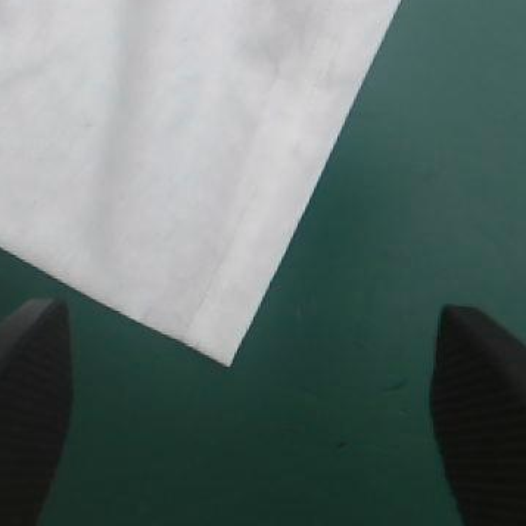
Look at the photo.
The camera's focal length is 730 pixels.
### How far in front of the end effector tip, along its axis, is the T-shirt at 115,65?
Roughly 16.3 centimetres.

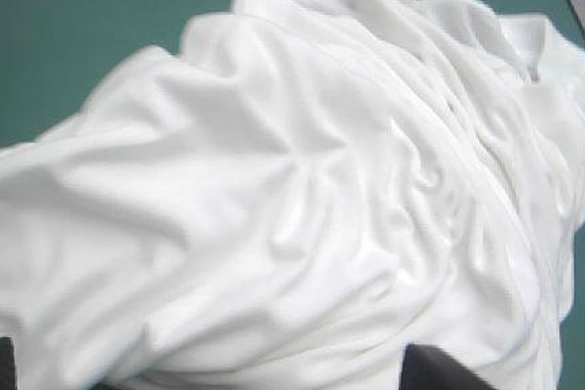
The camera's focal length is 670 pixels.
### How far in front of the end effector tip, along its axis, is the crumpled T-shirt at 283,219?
Roughly 12.0 centimetres.

